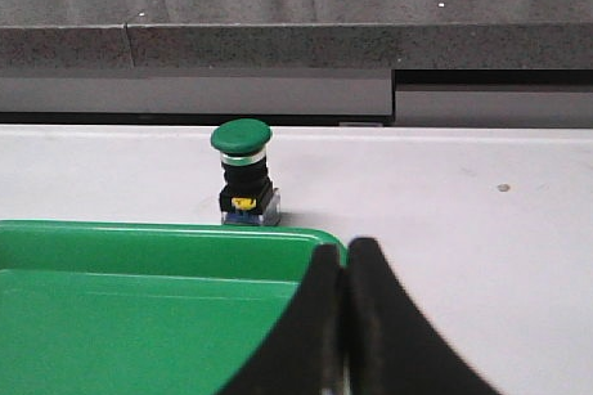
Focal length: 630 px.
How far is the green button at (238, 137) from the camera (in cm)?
39.5
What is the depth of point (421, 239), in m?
0.42
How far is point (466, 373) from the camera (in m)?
0.07
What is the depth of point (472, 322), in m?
0.35
